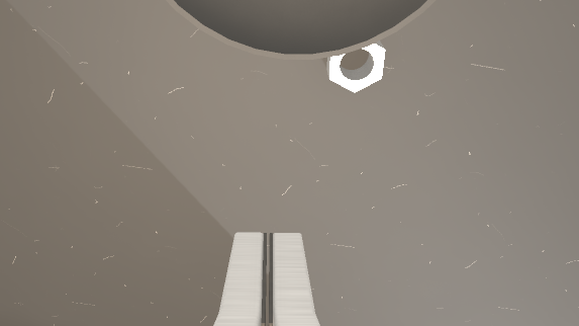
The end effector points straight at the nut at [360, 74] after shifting 5.6 centimetres to the right and 0.2 centimetres up.
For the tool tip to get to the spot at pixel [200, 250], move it 6.2 centimetres to the left, 16.5 centimetres down and 15.1 centimetres forward.
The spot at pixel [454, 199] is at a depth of 31.6 centimetres.
